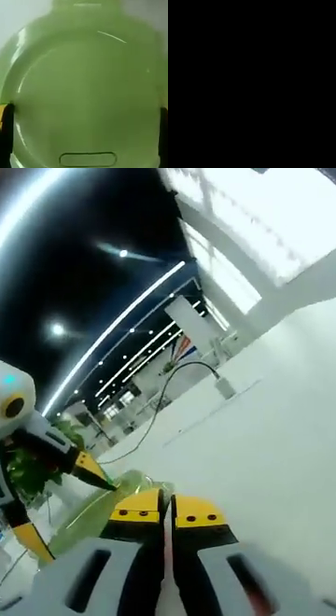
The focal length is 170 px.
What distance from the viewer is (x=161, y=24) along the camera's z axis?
193 mm

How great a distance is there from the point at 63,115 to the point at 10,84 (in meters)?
0.044

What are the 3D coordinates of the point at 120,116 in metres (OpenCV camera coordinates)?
(0.026, 0.024, 0.124)

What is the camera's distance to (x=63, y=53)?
0.118m

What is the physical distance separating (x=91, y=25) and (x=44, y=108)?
69mm

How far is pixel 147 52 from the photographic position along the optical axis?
0.391 ft

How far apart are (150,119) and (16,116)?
0.319 feet

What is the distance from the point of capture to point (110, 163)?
12.7cm

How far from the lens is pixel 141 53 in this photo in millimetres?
118

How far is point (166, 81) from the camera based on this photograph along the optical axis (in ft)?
0.409

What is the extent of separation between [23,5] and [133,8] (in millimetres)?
137

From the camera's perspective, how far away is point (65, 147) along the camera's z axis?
12.2 cm

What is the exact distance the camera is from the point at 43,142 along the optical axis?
4.78 inches

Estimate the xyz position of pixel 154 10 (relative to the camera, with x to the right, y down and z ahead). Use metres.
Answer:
(0.090, -0.088, 0.191)

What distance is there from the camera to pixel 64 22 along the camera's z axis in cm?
12.0

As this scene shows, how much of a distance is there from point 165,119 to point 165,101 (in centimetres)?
3.0

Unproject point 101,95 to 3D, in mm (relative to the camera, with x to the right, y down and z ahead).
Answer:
(12, 8, 121)

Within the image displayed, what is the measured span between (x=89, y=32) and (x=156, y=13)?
0.405 feet
